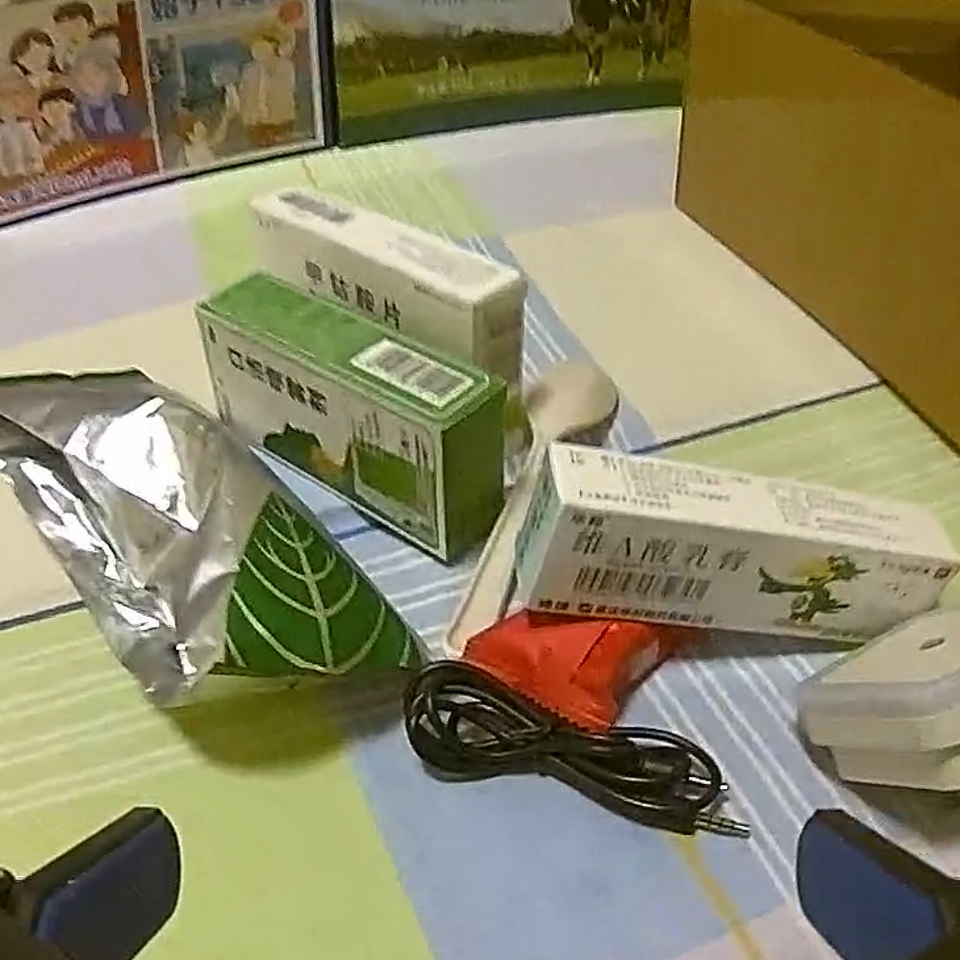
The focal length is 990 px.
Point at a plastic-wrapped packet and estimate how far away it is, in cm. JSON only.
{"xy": [203, 567], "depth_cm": 25.3}
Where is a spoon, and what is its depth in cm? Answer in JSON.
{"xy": [575, 401], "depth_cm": 34.7}
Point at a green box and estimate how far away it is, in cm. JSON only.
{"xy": [363, 407], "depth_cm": 29.1}
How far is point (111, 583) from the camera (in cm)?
27.0
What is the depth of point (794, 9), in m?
0.424
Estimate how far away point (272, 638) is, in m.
0.249
